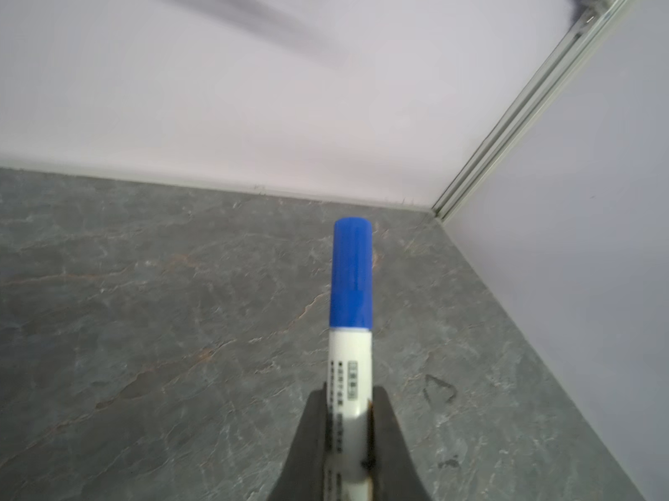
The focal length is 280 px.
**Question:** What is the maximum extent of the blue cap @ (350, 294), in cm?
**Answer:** 3.4 centimeters.

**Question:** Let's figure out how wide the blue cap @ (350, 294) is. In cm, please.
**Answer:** 1.3 centimeters.

